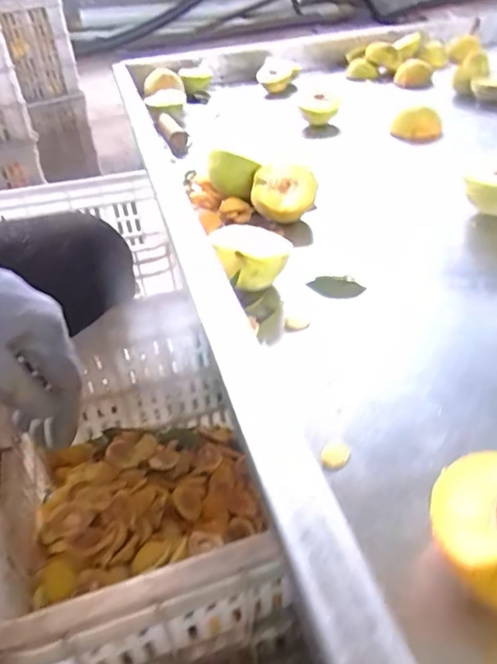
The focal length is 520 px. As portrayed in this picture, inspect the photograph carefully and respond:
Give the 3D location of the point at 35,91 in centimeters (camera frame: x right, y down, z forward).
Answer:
(-61.5, -69.4, 152.5)

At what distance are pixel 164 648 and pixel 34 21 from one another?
160.4 centimetres

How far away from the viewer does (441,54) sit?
0.97 m

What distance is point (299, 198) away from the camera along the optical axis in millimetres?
424

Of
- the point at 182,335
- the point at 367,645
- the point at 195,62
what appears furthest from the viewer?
the point at 195,62

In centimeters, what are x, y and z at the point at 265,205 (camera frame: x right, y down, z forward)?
(1.4, -10.4, 43.3)

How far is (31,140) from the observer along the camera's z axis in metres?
1.19

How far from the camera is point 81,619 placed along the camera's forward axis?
0.32 metres

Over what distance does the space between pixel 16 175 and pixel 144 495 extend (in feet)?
3.03

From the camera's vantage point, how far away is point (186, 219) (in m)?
0.36

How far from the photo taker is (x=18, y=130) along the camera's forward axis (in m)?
1.17

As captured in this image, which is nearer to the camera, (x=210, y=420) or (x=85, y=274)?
(x=85, y=274)

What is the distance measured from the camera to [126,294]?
0.60 meters

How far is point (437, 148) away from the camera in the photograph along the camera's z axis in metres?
0.60

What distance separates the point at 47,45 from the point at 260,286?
1.49 metres

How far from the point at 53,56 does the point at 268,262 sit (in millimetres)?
1497

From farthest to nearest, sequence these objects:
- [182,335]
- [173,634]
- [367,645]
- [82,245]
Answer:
[182,335] > [82,245] > [173,634] > [367,645]

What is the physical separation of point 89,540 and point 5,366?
233mm

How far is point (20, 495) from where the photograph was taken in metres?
0.51

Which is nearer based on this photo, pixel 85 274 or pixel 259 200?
pixel 259 200

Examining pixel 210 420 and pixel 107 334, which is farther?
pixel 210 420

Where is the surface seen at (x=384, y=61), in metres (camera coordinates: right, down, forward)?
(0.230, -0.456, 0.884)

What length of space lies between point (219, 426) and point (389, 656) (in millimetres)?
599
